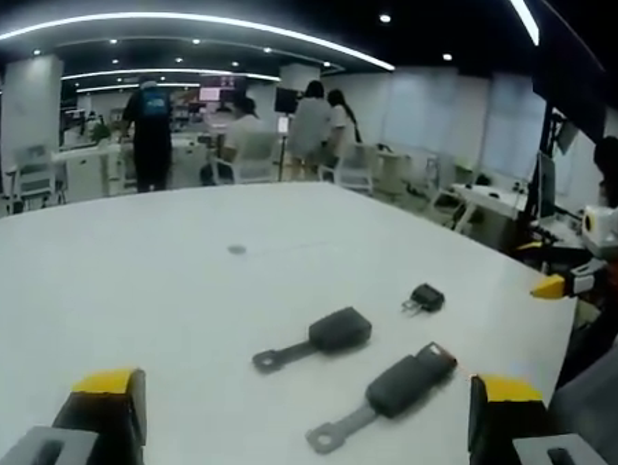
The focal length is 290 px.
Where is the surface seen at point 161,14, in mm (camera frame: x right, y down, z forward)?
(-1902, -2861, 2621)

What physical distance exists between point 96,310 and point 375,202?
1021mm

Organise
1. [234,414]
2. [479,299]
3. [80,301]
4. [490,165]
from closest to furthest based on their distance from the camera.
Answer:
[234,414], [80,301], [479,299], [490,165]

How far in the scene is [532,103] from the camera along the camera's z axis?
300.8 cm

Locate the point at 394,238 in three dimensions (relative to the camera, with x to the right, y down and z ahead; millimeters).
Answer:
(234, 17, 768)

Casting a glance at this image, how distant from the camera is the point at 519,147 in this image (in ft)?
10.818

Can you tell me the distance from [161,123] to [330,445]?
9.109ft

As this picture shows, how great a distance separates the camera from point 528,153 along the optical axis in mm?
3204

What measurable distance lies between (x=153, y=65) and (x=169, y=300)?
5569 millimetres

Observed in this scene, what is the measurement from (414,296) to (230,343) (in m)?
0.317

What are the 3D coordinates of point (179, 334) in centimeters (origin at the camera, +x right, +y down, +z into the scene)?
(-16.7, 13.2, 33.2)

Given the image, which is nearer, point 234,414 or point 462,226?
point 234,414

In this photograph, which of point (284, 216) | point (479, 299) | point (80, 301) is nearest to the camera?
point (80, 301)

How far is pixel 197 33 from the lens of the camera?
11.742ft

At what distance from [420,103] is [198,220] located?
5016 millimetres

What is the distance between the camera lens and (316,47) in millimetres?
4583

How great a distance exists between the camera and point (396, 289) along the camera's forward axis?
513 mm

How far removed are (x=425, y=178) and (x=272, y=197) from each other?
416.0 cm

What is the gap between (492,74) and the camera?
3.420 m

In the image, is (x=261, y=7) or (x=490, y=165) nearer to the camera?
(x=261, y=7)

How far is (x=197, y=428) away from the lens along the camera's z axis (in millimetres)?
214

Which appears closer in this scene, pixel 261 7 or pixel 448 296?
pixel 448 296

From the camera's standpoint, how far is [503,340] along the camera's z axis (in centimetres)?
37.7
